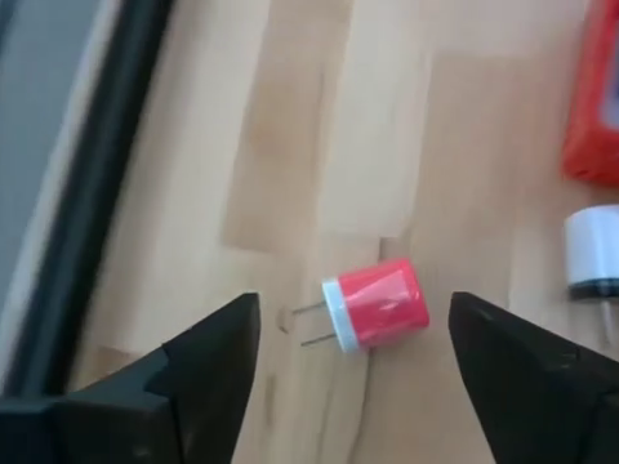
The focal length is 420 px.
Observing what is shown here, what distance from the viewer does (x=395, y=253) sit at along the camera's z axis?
18.1cm

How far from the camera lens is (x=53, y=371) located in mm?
178

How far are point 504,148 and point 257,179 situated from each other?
0.371 feet

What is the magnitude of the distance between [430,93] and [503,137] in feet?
0.13

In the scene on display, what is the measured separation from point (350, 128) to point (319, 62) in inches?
1.52

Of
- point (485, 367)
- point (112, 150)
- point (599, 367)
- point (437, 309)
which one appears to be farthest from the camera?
point (112, 150)

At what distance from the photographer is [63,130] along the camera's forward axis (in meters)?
0.21

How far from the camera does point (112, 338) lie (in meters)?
0.19

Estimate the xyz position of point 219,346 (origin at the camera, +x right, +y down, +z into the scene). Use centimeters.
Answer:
(-1.6, 2.0, 7.5)

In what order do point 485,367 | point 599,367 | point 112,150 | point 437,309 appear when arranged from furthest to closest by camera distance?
1. point 112,150
2. point 437,309
3. point 485,367
4. point 599,367

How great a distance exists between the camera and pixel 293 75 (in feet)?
0.68

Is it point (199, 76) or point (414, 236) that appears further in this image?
point (199, 76)

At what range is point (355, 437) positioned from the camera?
6.56 inches

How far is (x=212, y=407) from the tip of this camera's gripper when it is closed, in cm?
4.9

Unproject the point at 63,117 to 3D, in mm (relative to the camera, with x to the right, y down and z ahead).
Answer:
(-125, -58, 214)

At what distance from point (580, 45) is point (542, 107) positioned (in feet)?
0.12

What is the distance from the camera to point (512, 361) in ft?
0.25

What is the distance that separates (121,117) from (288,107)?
8.0 cm

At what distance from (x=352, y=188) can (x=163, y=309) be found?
0.10 m

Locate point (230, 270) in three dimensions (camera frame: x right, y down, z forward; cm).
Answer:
(-3.5, 1.7, 18.8)

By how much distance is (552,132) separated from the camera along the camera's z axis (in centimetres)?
18.3

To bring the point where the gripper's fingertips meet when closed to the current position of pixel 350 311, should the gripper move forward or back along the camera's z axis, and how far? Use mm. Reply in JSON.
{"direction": "forward", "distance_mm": 40}

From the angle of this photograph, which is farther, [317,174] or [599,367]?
[317,174]

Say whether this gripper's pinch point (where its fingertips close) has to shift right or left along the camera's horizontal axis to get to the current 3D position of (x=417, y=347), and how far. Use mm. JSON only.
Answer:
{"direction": "right", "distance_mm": 32}

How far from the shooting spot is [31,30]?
0.770 ft

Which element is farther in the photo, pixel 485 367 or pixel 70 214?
pixel 70 214

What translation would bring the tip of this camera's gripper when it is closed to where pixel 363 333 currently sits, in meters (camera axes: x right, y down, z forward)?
(0.006, 0.016, 0.039)
